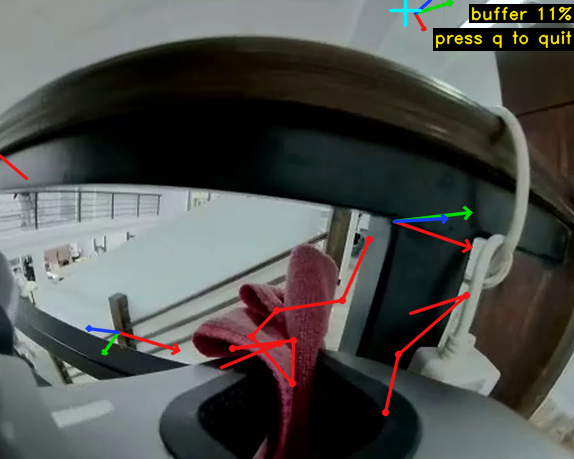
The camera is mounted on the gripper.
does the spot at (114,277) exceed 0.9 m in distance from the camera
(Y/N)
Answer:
Y
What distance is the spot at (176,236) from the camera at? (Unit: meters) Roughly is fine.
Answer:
1.5
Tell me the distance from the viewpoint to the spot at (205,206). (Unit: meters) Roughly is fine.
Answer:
1.5
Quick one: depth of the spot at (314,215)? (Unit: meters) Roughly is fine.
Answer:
1.4
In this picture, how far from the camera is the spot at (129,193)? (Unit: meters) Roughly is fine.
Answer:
5.5
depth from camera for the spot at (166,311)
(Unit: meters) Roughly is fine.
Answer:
1.5
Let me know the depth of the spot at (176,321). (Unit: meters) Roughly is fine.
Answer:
1.5
